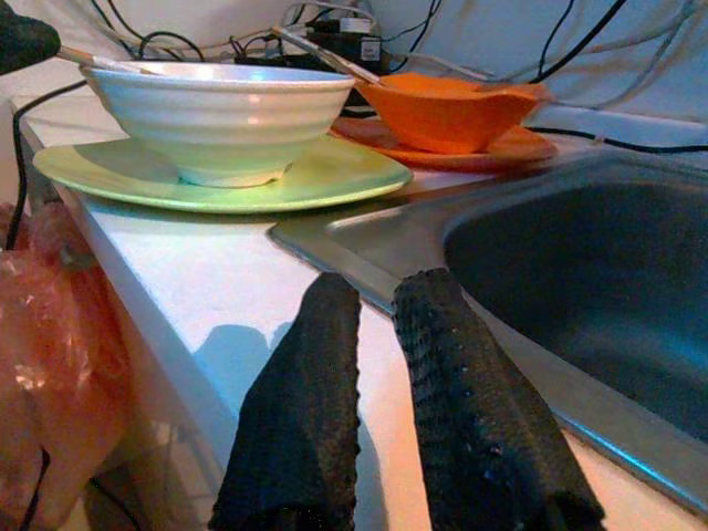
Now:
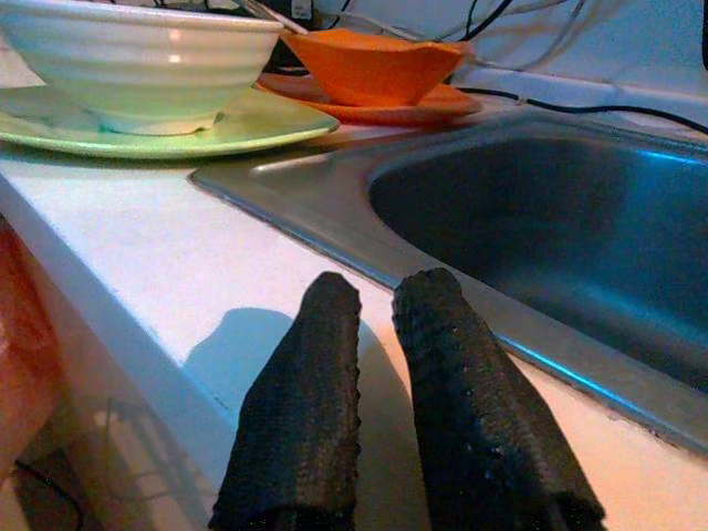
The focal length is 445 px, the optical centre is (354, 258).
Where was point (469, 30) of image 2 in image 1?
[542, 70]
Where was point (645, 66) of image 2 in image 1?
out of view
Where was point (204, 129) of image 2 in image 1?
[275, 180]
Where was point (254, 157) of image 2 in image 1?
[330, 212]
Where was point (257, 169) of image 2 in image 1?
[332, 225]
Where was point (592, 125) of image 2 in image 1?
[679, 168]
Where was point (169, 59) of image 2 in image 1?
[252, 118]
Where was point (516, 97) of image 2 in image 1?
[592, 137]
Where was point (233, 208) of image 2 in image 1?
[307, 265]
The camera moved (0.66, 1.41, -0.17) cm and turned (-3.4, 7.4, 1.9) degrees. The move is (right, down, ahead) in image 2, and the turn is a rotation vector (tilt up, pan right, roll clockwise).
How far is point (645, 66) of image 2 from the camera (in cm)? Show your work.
Match in image 1: out of view, so can't triangulate
Estimated depth ≈ 44.2 cm
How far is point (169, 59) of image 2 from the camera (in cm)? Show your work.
Match in image 1: (252, 118)
Lens distortion: small
Corrected for the turn = (252, 118) rotated by (3.4, -7.4, -1.9) degrees = (181, 87)
Parallax in y = 87 - 59 = 28 px
Pixels from centre = 87 - 258 = -171 px
Depth = (focal length * move down - pixels from centre * move ahead) / parallax = (445 * 1.41 - (-171) * (-0.17)) / 28 = (627.45 - 29.07) / 28 = 598.38 / 28 = 21.4 cm
